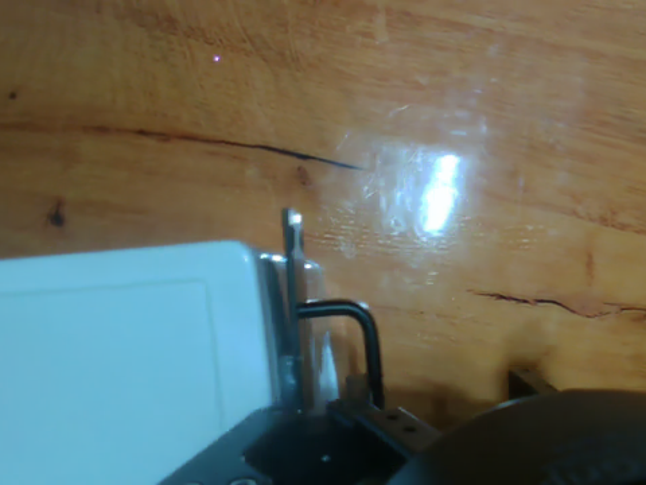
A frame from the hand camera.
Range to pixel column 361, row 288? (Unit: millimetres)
Estimated at 377 mm.
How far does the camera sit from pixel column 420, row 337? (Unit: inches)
I'd say 14.7 in.
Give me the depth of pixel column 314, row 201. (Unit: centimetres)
38.3 cm.
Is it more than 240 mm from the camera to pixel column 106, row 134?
Yes.
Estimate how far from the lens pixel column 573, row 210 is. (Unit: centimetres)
Roughly 36.8 cm.
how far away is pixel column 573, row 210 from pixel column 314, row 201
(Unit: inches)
Around 6.3 in.
